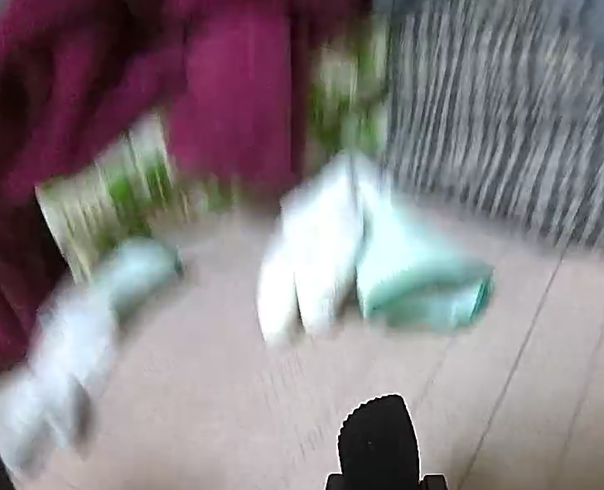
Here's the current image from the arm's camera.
Which of point (x=445, y=314) and point (x=52, y=18) is the camera farther from?
point (x=52, y=18)
Find the distance between point (x=194, y=115) and the camera. Report lengths in cm.
30.4
Point (x=53, y=60) vs point (x=47, y=416): how much deeper into the scene is the first? Report lengths in cm.
4.4
